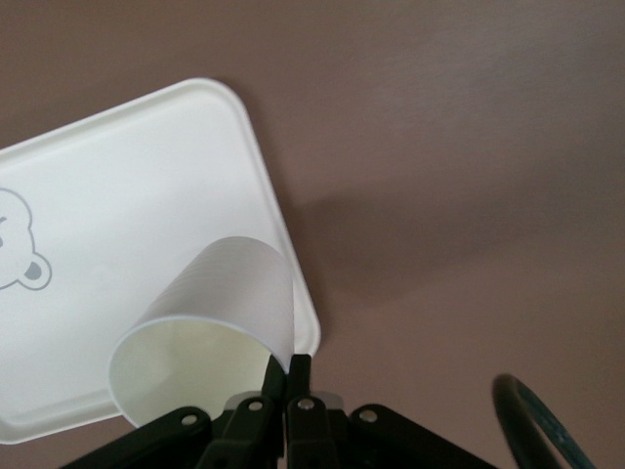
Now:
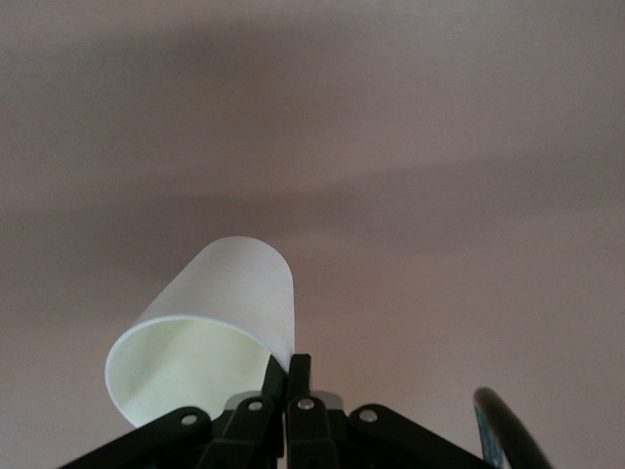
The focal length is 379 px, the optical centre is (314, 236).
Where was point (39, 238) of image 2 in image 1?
[400, 329]
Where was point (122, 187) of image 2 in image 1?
[500, 246]
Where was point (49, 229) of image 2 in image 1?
[413, 315]
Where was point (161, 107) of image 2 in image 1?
[549, 151]
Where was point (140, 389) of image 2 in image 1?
moved
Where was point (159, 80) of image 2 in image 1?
[549, 124]
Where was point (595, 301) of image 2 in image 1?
out of view
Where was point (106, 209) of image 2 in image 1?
[480, 276]
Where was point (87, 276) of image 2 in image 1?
[448, 365]
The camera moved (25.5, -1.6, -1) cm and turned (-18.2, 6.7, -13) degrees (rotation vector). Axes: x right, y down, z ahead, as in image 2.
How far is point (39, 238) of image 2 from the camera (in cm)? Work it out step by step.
Same point in image 1: (400, 329)
Lens distortion: small
With the camera's turn undone = (400, 329) rotated by (18.2, -6.7, 13) degrees = (344, 218)
Shift in x = 344 - 39 = 305 px
Pixels from centre = 344 - 314 = 30 px
Depth = (focal length × move right - pixels from centre × move ahead) / shift = (379 × 25.5 - 30 × (-1)) / 305 = (9664.5 - (-30)) / 305 = 9694.5 / 305 = 31.8 cm
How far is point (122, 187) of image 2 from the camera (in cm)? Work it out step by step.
Same point in image 1: (500, 246)
Lens distortion: small
With the camera's turn undone = (500, 246) rotated by (18.2, -6.7, 13) degrees = (458, 163)
Shift in x = 458 - 122 = 336 px
Pixels from centre = 458 - 314 = 144 px
Depth = (focal length × move right - pixels from centre × move ahead) / shift = (379 × 25.5 - 144 × (-1)) / 336 = (9664.5 - (-144)) / 336 = 9808.5 / 336 = 29.2 cm
